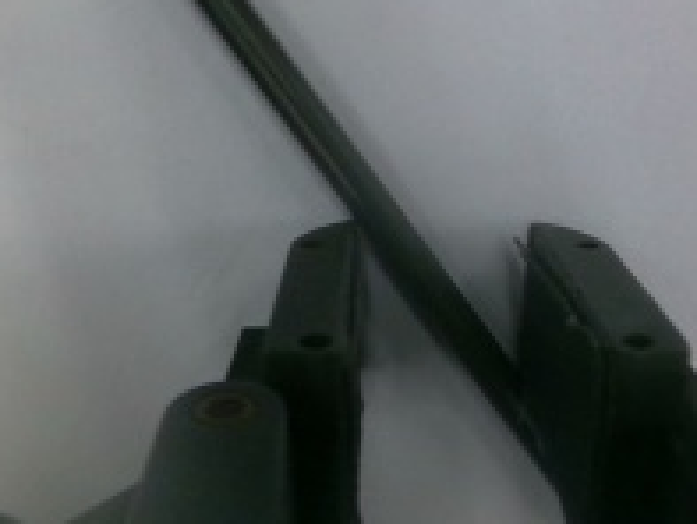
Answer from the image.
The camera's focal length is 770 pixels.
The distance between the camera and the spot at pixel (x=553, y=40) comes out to 10 cm.
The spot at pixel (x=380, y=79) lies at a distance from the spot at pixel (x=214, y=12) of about 2 cm.
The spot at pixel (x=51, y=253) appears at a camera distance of 11 cm.
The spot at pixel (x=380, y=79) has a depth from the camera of 10 cm.
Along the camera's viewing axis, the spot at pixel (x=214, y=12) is 10 cm out.
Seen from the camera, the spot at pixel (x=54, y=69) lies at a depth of 10 cm.
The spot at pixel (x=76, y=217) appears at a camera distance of 11 cm.
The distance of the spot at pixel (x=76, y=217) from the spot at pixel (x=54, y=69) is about 2 cm.
